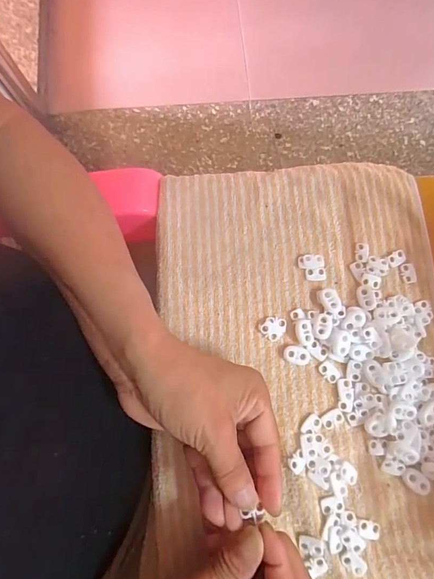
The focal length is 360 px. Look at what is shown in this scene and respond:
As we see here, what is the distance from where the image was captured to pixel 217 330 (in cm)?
31.7

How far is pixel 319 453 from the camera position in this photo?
11.80 inches

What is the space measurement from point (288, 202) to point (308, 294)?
90 millimetres

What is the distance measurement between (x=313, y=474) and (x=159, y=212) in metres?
0.259

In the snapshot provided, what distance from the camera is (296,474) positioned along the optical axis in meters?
0.295

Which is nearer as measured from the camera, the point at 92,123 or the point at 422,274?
the point at 422,274

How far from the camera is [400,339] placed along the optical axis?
300 millimetres

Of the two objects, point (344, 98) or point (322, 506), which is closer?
point (322, 506)

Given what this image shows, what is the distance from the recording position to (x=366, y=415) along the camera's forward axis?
0.997 feet

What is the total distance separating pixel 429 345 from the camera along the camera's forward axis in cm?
31.3

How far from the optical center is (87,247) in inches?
10.53

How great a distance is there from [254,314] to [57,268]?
0.163 metres

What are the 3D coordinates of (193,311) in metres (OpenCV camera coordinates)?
(-0.020, 0.018, 0.320)

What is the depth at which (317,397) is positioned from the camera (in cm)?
31.0

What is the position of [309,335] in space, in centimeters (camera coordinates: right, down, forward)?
(7.9, 3.9, 31.0)

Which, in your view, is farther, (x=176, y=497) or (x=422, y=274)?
(x=422, y=274)

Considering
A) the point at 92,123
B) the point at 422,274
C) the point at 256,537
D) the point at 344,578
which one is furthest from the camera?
the point at 92,123

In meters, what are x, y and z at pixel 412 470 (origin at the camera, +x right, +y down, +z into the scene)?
(0.159, 0.146, 0.298)

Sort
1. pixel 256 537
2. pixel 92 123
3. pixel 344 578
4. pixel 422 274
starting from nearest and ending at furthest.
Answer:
pixel 256 537
pixel 344 578
pixel 422 274
pixel 92 123

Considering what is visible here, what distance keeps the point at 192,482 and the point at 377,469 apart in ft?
0.495

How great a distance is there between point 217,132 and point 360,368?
758mm

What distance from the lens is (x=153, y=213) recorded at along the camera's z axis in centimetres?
33.8

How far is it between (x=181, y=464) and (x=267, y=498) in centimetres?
8.0
